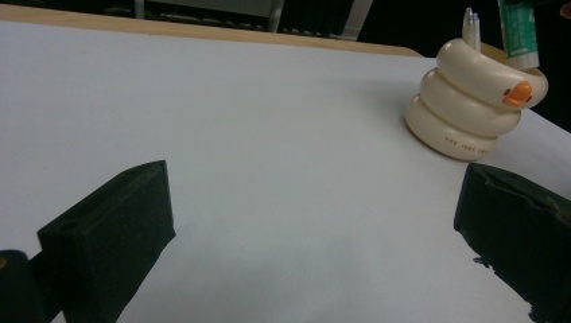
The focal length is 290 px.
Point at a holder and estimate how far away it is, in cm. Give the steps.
Position in the image: (474, 101)
Edge pixels: (436, 67), (507, 131)
Apparent span = sqrt((507 - 436)^2 + (131 - 67)^2) = 96 px
Actual span: about 9.2 cm
Depth = focal length * actual span / apparent span = 290 * 9.2 / 96 = 27.8 cm
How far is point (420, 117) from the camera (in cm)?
30.7
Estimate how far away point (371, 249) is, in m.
0.188
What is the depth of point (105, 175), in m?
0.172
